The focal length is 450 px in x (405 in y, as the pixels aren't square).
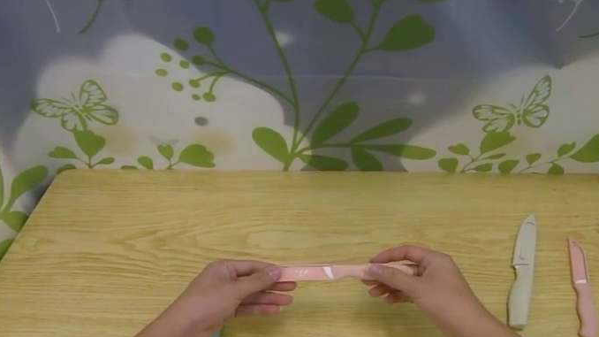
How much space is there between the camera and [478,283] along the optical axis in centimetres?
54.6

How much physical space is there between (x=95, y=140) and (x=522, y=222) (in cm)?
65.1

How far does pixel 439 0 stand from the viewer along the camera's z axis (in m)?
0.482

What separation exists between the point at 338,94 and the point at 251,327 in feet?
1.119

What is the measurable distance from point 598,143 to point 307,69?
46.3 cm

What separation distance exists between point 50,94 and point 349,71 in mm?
415

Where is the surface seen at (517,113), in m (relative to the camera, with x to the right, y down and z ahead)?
(0.296, -0.083, 0.593)

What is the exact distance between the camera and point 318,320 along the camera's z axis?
0.512 meters

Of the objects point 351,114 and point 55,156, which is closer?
point 351,114

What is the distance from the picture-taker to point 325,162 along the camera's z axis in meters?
0.705

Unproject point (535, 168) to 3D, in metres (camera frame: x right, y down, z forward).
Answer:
(0.384, 0.000, 0.706)

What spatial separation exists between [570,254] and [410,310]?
250 mm

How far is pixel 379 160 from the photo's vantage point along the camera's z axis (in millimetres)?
705

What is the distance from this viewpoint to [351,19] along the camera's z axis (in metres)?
0.502

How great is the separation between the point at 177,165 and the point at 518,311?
54.1 cm

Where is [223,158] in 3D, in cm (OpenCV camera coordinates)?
(-11.8, -1.8, 70.9)

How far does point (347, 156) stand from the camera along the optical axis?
692mm

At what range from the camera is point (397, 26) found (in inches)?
19.87

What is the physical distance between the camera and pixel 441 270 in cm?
43.0
